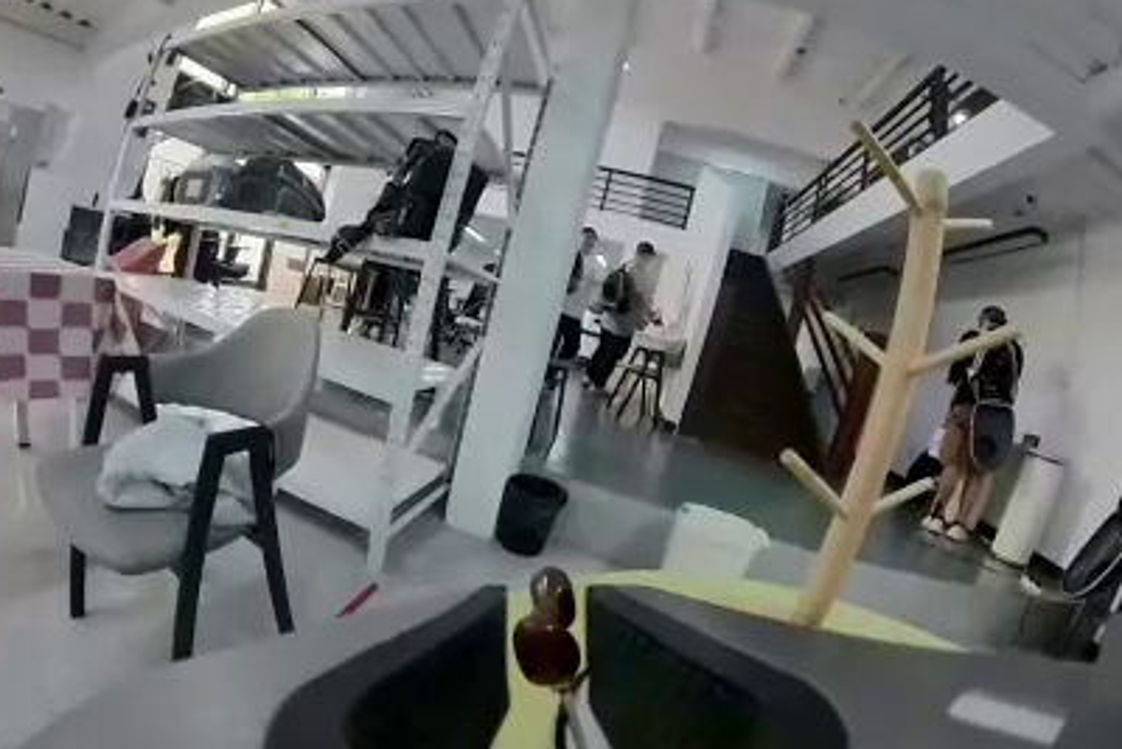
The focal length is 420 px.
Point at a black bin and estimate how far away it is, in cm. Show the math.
Location: (531, 506)
Endpoints: (507, 549), (543, 479)
Apparent span = sqrt((543 - 507)^2 + (549 - 479)^2) = 79 px
Physical span ≈ 33.5 cm
Distance from the camera = focal length * physical span / apparent span = 420 * 33.5 / 79 = 178.1 cm
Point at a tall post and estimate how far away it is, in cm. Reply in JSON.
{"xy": [576, 122], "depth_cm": 153.3}
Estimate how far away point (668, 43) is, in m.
7.384
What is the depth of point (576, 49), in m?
1.496
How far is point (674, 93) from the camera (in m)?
7.684
